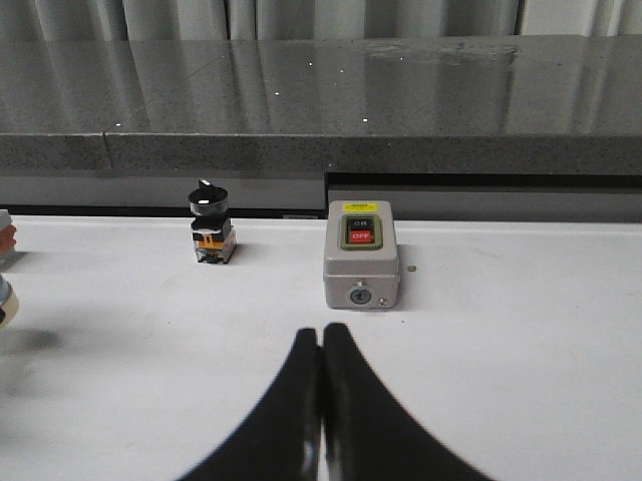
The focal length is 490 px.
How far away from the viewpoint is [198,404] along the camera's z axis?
314 mm

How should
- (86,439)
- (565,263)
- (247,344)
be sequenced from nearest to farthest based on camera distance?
1. (86,439)
2. (247,344)
3. (565,263)

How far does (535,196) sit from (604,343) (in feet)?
0.600

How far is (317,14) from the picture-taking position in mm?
1070

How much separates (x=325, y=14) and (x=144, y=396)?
3.112 feet

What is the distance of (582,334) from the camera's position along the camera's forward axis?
353 millimetres

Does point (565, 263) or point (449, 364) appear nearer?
point (449, 364)

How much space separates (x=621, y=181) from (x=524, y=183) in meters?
0.088

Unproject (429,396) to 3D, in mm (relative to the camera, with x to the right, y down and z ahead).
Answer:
(66, 105, 310)

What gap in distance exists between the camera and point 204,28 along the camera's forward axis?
1048mm

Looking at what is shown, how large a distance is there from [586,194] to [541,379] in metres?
0.240

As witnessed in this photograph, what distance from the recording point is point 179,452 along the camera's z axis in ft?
0.933

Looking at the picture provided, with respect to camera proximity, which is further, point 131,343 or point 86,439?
point 131,343

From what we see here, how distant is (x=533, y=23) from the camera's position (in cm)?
102.0

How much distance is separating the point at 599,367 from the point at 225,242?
0.308m

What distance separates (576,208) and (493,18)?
2.337ft

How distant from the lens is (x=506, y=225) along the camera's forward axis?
0.496 meters

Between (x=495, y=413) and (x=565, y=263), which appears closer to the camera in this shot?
(x=495, y=413)

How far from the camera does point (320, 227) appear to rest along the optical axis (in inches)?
20.06

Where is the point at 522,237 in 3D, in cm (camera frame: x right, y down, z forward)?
(19.0, 0.8, 47.5)

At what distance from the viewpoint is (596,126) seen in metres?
0.467

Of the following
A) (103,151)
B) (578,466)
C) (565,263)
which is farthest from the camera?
(103,151)

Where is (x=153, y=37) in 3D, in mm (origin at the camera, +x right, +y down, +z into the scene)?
(-373, -421, 1081)
